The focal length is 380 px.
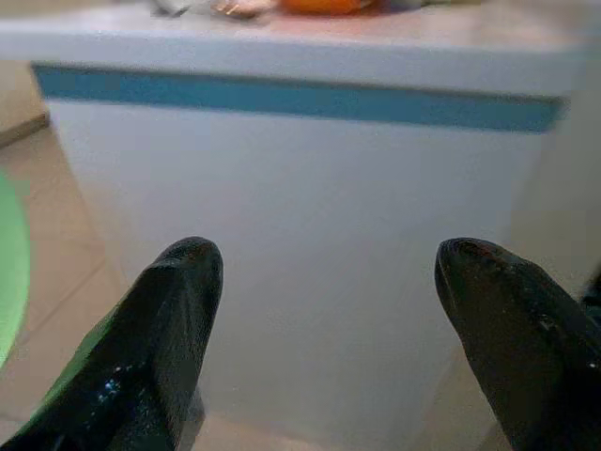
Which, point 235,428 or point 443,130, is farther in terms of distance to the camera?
point 235,428

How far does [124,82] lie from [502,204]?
1.240 feet

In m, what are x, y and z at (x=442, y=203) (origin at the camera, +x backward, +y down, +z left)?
(-0.369, -0.016, -0.138)

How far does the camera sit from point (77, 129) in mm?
411

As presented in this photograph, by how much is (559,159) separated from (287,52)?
0.798 ft

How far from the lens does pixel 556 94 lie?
0.29m

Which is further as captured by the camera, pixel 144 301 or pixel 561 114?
pixel 561 114

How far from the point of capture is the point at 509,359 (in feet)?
0.24

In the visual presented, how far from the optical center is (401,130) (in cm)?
33.2

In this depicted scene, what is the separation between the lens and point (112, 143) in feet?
1.36

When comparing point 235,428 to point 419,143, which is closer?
point 419,143

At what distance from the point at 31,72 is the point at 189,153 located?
0.567ft

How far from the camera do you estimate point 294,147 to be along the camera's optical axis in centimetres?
36.7

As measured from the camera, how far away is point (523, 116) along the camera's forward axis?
302 millimetres

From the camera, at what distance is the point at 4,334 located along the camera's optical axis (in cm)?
34.6

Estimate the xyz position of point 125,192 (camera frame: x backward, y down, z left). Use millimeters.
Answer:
(-454, -34, 210)

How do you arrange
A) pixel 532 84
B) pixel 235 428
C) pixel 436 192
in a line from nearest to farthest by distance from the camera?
1. pixel 532 84
2. pixel 436 192
3. pixel 235 428

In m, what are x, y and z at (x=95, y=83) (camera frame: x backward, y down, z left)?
(-0.370, -0.134, 0.201)

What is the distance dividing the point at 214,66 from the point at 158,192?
176mm

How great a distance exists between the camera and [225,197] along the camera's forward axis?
425 mm

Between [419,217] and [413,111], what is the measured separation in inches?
4.45

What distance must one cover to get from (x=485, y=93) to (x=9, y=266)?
17.30 inches

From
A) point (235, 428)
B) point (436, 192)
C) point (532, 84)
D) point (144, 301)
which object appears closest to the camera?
point (144, 301)
